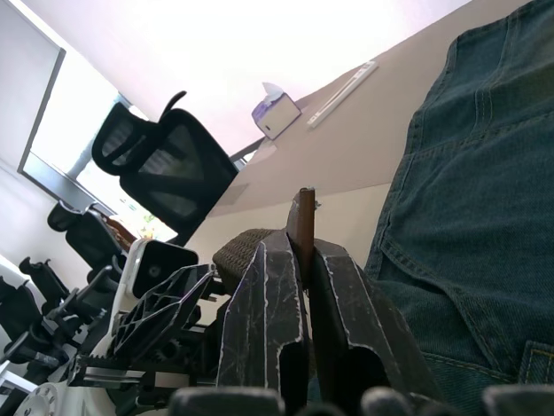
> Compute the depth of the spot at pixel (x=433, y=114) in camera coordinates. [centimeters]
37.5 cm
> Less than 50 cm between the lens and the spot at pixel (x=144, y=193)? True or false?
false
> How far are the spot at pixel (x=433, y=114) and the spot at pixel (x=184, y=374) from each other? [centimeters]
34.6 cm
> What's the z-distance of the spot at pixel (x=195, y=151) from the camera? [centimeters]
106.1 cm
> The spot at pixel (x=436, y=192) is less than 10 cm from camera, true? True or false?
false
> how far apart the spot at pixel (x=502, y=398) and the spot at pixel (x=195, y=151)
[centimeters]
107.0 cm
